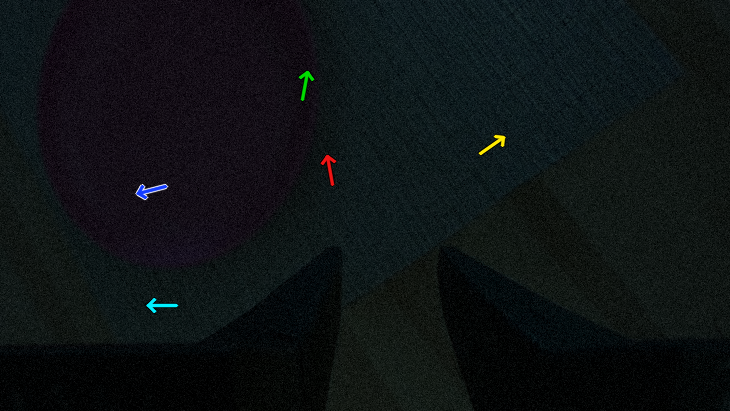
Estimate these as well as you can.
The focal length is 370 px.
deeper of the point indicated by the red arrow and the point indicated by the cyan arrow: The point indicated by the cyan arrow
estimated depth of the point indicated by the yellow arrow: 7.5 inches
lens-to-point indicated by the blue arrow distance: 9.5 inches
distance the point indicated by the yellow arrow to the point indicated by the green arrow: 4.3 inches
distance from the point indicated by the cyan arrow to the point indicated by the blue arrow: 3.0 inches
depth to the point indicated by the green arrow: 7.9 inches
